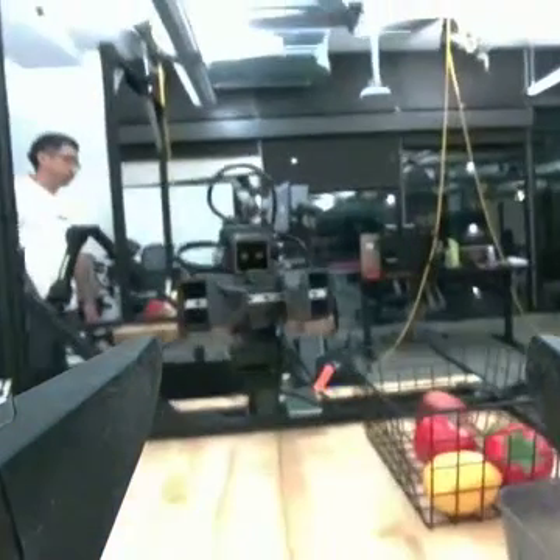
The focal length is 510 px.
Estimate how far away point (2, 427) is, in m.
0.067
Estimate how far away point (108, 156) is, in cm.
377.7
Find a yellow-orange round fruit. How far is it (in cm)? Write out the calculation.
Position in the image: (461, 479)
Opposite edges: (423, 483), (501, 483)
Apparent span = 501 - 423 = 78 px
True span ≈ 7.5 cm
Depth = focal length × true span / apparent span = 510 × 7.5 / 78 = 49.0 cm
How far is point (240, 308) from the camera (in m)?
0.541
